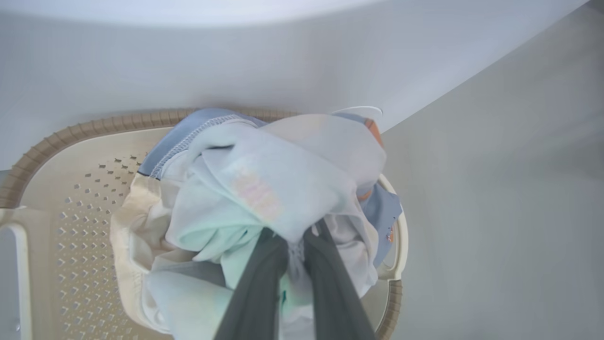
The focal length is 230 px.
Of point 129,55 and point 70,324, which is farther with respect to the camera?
point 70,324

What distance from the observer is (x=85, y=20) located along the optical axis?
104 millimetres

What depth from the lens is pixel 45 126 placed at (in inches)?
5.95

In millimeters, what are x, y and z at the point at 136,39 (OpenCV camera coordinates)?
(-84, -63, 118)

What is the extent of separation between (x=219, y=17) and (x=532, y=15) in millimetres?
226

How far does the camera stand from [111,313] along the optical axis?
0.217 meters

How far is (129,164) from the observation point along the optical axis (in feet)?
0.678

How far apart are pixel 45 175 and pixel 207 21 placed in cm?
16.3

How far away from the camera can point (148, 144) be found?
0.193 metres

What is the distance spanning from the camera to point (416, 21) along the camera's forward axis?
147mm

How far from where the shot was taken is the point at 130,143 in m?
0.187

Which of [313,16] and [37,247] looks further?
[37,247]

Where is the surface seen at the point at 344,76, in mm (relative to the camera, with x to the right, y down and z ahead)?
(37, -72, 193)

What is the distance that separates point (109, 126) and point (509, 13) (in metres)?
0.300

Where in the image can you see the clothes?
[264,189]

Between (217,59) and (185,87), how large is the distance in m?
0.034

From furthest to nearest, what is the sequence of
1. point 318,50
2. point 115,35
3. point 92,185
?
1. point 92,185
2. point 318,50
3. point 115,35

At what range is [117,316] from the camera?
0.220m
